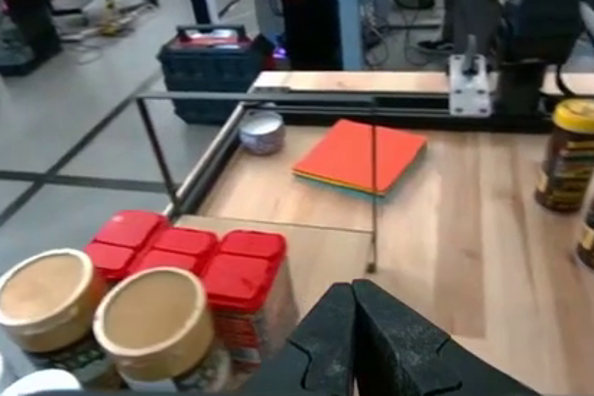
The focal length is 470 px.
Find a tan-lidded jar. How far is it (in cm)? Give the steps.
Position in the image: (153, 324)
Opposite edges: (112, 356), (211, 319)
Apparent size = √((211 - 112)² + (356 - 319)²) = 106 px
True size ≈ 5.0 cm
Distance from the camera = focal length · true size / apparent size = 470 · 5.0 / 106 = 22.2 cm
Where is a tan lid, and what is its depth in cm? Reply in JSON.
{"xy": [38, 292], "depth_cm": 26.4}
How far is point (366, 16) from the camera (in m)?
2.226
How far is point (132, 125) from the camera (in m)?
2.549
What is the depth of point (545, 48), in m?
0.526
